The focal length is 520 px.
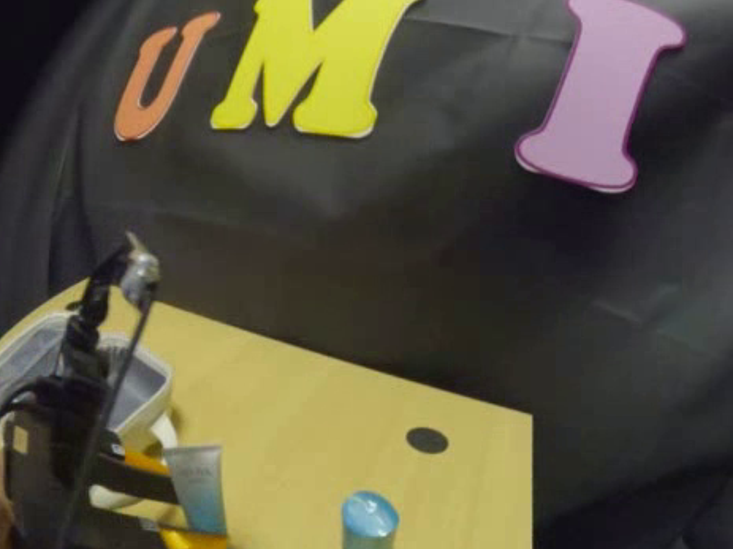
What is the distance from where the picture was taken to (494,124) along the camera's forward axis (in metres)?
0.703

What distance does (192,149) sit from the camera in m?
0.861

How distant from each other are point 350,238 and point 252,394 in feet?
0.964

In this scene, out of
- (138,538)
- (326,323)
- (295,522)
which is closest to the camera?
(138,538)

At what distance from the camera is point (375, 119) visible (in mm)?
754

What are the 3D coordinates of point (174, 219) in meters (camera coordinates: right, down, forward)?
(-0.347, -0.135, 0.892)

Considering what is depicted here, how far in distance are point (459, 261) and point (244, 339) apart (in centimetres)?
38.9

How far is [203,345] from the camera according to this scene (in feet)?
2.787

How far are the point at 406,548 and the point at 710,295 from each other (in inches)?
23.22

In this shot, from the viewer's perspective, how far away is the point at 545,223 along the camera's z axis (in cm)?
70.9

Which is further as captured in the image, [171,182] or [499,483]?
[171,182]

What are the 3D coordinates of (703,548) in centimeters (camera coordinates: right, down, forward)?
(57.8, 52.5, 64.4)

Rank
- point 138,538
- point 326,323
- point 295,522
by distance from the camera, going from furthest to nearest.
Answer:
1. point 326,323
2. point 295,522
3. point 138,538

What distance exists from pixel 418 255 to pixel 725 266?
456mm

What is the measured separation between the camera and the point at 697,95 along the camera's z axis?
61.5cm

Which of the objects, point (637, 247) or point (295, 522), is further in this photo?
point (637, 247)

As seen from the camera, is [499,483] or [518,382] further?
[518,382]

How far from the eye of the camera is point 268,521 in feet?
1.555

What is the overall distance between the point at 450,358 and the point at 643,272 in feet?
1.081

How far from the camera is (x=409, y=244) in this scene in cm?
77.8

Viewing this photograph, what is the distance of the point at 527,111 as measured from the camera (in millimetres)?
688

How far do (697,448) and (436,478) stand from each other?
0.481m

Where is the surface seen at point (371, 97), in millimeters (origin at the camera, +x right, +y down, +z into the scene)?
(-16, -306, 754)
